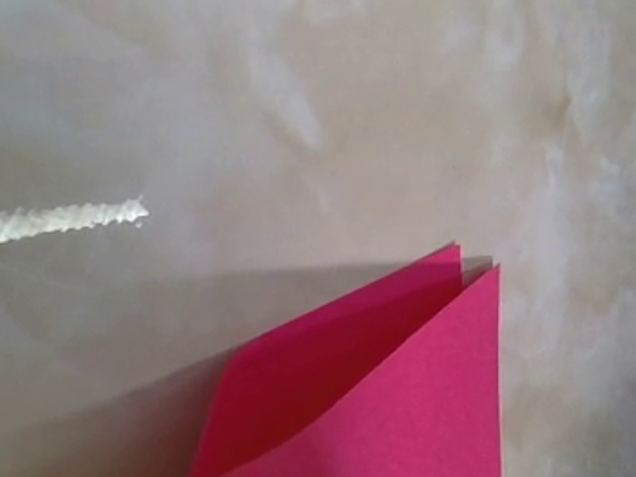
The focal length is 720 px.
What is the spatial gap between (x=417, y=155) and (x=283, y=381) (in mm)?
50

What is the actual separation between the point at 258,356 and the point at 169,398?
15mm

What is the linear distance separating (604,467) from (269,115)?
158 millimetres

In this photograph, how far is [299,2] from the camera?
10.5 centimetres

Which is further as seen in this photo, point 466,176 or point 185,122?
point 466,176

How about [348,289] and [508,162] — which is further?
[508,162]

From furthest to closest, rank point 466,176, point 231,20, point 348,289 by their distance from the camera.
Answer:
point 466,176 → point 348,289 → point 231,20

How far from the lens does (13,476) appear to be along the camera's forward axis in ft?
0.249

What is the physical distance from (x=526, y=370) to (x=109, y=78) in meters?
0.119

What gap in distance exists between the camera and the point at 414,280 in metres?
0.129

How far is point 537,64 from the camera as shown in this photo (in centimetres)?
15.8

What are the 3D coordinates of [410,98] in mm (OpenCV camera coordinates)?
(16, -24, 126)

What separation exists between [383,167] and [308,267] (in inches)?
0.93

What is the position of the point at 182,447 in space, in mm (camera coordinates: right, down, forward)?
(-18, 28, 93)

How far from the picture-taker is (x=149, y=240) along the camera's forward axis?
0.088 meters

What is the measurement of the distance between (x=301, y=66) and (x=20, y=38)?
4.3 centimetres

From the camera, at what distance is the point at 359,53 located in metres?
0.116

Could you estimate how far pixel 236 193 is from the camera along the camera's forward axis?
9.8cm

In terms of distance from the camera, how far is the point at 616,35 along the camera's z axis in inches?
7.39

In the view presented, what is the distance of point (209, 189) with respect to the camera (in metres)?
0.095

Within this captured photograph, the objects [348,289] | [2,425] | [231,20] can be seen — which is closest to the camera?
[2,425]

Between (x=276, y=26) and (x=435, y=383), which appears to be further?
(x=435, y=383)

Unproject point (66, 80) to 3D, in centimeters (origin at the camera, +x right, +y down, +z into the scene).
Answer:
(-2.8, -1.7, 7.9)
